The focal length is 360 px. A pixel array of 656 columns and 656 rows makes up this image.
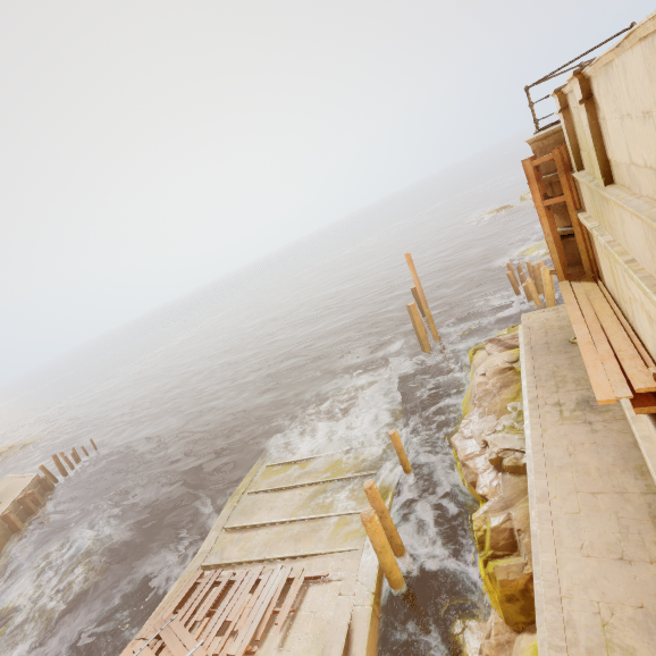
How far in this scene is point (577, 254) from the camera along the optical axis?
8481 mm

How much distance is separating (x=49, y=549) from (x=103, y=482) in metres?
6.71

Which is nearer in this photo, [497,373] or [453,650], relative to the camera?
[453,650]

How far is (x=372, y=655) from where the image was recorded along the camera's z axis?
7.56 metres

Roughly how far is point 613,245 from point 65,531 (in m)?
28.0

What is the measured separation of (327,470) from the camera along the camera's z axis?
13951 millimetres

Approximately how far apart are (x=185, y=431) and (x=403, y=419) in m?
18.7

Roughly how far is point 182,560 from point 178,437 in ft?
44.9

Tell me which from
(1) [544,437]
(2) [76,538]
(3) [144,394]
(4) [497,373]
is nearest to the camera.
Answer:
(1) [544,437]

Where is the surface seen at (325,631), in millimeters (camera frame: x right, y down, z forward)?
(-72, 6632, 7996)

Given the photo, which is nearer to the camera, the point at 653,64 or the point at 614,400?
the point at 653,64

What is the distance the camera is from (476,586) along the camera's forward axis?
8.61 meters

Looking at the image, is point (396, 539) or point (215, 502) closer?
point (396, 539)

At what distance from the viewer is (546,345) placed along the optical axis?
9839 millimetres

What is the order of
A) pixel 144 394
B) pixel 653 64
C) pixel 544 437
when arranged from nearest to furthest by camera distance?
pixel 653 64, pixel 544 437, pixel 144 394

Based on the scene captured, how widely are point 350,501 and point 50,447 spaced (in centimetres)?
4505

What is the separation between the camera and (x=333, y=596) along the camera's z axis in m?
8.79

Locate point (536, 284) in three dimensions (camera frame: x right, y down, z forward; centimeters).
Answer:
(1104, -232, 1946)

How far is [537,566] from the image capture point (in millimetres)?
5489

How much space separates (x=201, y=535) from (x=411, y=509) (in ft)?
29.6

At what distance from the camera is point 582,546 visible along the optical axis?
5080 millimetres

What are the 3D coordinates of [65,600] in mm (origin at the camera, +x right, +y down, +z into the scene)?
(-10332, 10716, 14186)

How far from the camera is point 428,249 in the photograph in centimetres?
5039
